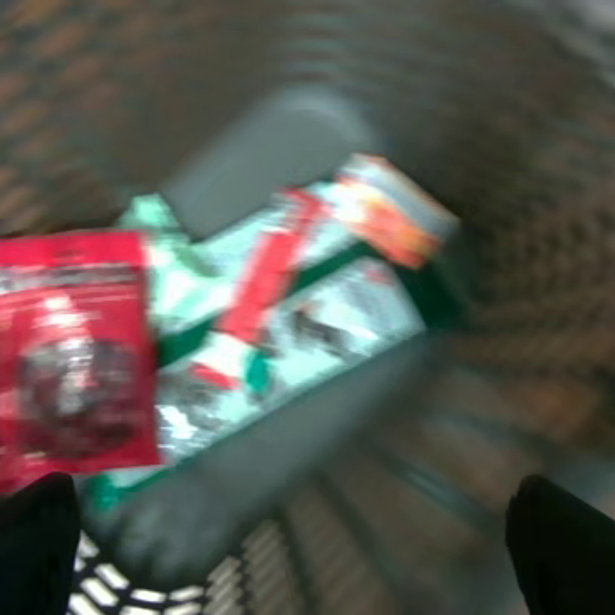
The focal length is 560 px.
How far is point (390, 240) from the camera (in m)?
0.415
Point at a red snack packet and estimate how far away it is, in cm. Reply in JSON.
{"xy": [55, 287], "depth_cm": 34.7}
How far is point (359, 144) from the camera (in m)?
0.435
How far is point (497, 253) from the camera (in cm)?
38.5
